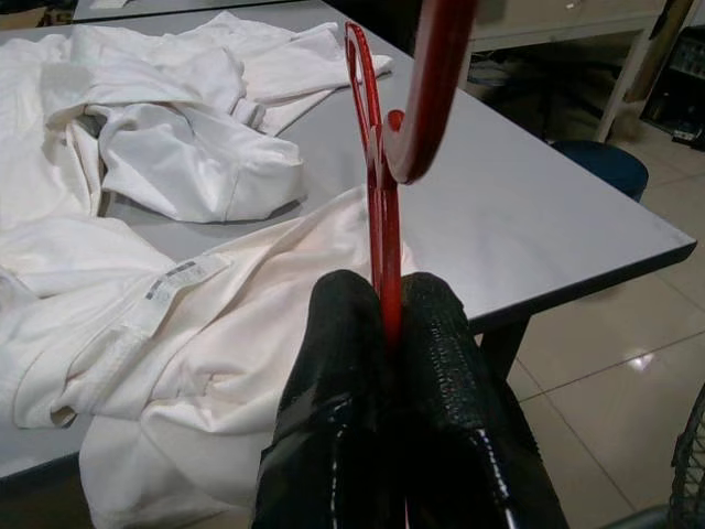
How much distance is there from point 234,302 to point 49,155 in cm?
22.0

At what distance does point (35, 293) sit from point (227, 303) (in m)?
0.109

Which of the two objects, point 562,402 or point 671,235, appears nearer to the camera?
point 671,235

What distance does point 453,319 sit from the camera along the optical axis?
0.072 metres

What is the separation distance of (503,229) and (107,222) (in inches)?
9.81

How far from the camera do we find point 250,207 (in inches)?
11.16

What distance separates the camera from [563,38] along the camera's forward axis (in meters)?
0.968

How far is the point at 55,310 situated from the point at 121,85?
196 millimetres

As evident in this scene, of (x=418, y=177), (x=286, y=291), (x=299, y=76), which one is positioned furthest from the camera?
(x=299, y=76)

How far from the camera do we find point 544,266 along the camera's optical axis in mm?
262

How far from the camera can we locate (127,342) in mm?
197

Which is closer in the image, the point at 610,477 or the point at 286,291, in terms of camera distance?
the point at 286,291

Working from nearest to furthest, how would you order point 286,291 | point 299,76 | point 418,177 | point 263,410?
point 418,177
point 263,410
point 286,291
point 299,76

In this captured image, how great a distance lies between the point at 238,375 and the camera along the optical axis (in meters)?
0.201

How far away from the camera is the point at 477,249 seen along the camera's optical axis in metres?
0.273

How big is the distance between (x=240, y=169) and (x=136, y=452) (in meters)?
0.168

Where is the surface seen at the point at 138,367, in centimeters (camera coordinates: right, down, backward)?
(-9.7, 4.7, -20.3)

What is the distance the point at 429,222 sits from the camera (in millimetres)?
291

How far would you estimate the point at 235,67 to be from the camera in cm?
40.4

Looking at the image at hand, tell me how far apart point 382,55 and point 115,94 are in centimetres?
27.7

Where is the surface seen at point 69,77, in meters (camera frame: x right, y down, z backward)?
(-0.232, -0.152, -0.368)

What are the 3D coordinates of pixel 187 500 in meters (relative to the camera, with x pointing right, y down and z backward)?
(-0.069, 0.099, -0.187)

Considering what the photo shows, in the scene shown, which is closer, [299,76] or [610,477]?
[299,76]
